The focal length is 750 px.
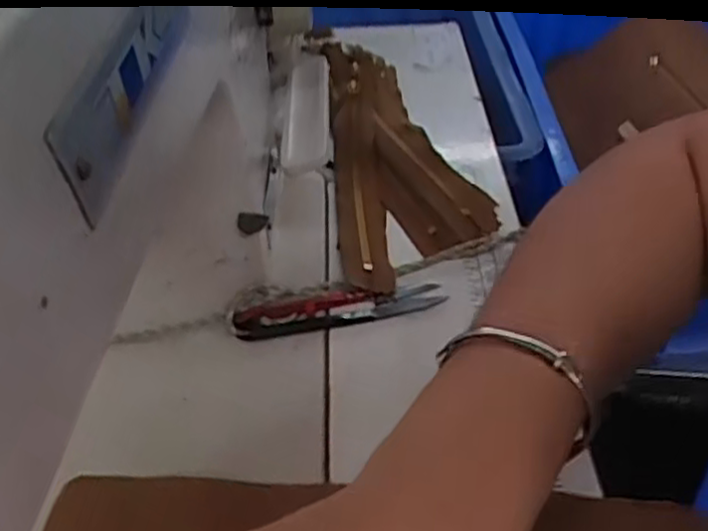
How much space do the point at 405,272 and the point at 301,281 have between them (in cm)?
6.9

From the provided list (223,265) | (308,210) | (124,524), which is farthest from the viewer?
(308,210)

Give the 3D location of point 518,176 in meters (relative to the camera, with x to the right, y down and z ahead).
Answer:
(0.139, -0.075, 0.636)

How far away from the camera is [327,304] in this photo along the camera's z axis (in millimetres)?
384

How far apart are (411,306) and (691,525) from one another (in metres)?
0.159

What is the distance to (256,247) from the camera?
0.361 meters

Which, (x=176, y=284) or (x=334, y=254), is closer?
(x=176, y=284)

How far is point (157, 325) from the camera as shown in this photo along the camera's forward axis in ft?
1.200

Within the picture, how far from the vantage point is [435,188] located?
0.439m

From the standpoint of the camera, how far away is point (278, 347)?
372 millimetres

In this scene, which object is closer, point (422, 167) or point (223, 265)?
point (223, 265)

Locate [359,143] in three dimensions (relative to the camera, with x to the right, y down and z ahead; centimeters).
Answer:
(0.4, -8.0, 49.4)

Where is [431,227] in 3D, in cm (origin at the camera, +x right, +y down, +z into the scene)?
(4.4, -2.2, 42.4)

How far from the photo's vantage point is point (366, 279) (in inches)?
15.84

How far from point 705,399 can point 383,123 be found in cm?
56.1

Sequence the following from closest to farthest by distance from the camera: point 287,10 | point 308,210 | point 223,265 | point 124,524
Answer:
point 124,524 < point 223,265 < point 287,10 < point 308,210

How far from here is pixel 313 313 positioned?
0.379 metres

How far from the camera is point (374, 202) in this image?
0.448 meters

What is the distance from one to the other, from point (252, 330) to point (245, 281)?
24 mm

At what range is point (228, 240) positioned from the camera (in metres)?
0.348

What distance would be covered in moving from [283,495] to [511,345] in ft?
0.370

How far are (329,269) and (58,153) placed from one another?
0.285 meters
